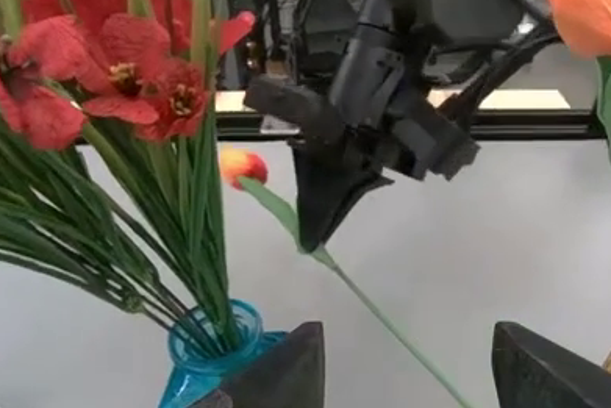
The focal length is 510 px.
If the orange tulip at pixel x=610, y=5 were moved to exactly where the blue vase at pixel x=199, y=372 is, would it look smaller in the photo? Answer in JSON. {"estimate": "yes"}
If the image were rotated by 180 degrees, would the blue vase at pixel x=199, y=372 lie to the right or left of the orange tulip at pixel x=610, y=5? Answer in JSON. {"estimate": "right"}
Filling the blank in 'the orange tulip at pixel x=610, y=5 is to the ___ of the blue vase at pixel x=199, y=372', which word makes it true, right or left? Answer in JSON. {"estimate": "right"}
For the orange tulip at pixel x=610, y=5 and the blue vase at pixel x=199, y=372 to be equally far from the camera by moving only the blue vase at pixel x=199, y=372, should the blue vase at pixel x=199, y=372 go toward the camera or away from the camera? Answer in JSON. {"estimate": "toward the camera"}
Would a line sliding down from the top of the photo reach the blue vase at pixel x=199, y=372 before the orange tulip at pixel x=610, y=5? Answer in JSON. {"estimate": "no"}
